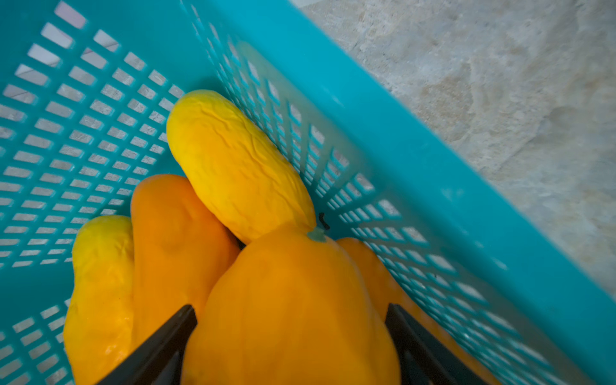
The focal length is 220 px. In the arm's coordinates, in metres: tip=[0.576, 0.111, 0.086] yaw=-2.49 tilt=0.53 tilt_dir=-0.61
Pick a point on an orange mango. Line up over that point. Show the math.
Orange mango: at (287, 283)
Spot straight below the gripper: (295, 315)
Offset right in the image ≈ 0.001 m
Offset up in the image ≈ 0.022 m
Image right, in the arm's axes = (cos(yaw), sin(yaw)) = (cos(-2.49), sin(-2.49)) = (-0.795, -0.606)
Image up, in the arm's axes = (-sin(yaw), cos(yaw)) = (0.606, -0.795)
Move = offset right × image right + offset up × image up = 0.001 × (-0.795, -0.606) + 0.022 × (0.606, -0.795) = (0.013, -0.018) m
Target = tip + move = (0.576, 0.111) + (0.013, -0.018) = (0.589, 0.093) m
Length of the move = √(0.013² + (-0.018)²) = 0.022 m
Lined up to begin with (within 0.02 m)? 0.022 ≥ 0.02, so no
